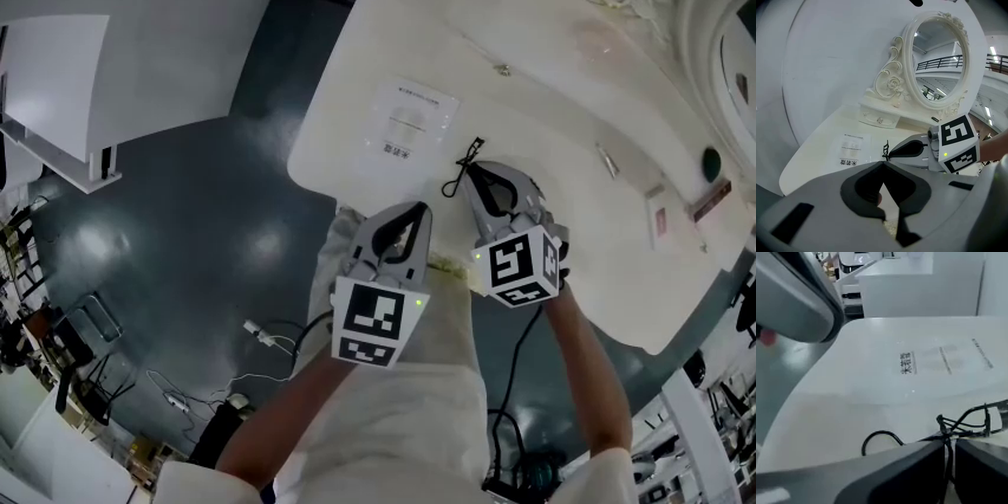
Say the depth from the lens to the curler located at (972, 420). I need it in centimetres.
12.2 cm
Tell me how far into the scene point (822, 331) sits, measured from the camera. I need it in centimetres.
10.0 cm
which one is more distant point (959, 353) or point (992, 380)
point (959, 353)
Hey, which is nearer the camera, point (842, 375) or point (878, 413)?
point (878, 413)
